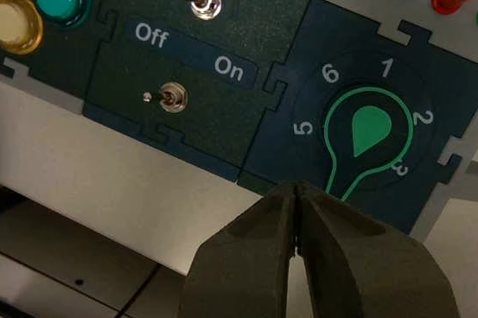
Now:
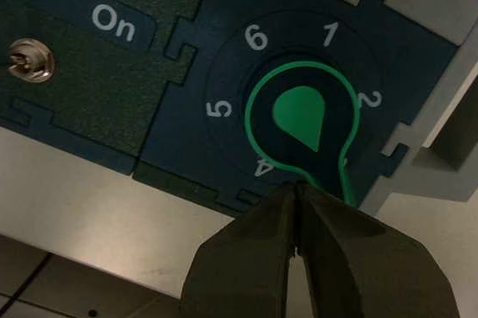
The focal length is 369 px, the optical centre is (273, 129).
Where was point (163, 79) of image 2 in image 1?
[262, 107]
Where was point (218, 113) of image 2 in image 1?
[302, 132]
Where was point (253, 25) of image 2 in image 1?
[328, 64]
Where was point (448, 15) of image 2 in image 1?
out of view
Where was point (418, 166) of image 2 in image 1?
[473, 174]
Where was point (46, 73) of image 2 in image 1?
[181, 105]
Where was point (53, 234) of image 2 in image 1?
[164, 245]
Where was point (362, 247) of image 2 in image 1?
on the gripper
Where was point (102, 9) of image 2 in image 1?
[221, 59]
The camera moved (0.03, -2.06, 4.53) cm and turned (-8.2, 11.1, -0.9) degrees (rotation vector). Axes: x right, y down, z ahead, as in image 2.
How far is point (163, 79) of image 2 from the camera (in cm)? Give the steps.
Same point in image 1: (262, 107)
Lens distortion: small
With the camera's turn undone = (262, 107) rotated by (8.2, -11.1, 0.9) degrees = (189, 51)
Parallax in y = 51 - 79 = -28 px
Pixels from centre = 51 - 129 = -78 px
Depth = (focal length * move down - pixels from centre * move ahead) / parallax = (369 * (-2.06) - (-78) * 4.53) / (-28) = (-760.14 - (-353.34)) / (-28) = -406.8 / (-28) = 14.5 cm
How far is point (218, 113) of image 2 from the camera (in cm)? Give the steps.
Same point in image 1: (302, 132)
Lens distortion: small
With the camera's turn undone = (302, 132) rotated by (8.2, -11.1, 0.9) degrees = (230, 79)
Parallax in y = 79 - 113 = -34 px
Pixels from centre = 79 - 129 = -50 px
Depth = (focal length * move down - pixels from centre * move ahead) / parallax = (369 * (-2.06) - (-50) * 4.53) / (-34) = (-760.14 - (-226.5)) / (-34) = -533.64 / (-34) = 15.7 cm
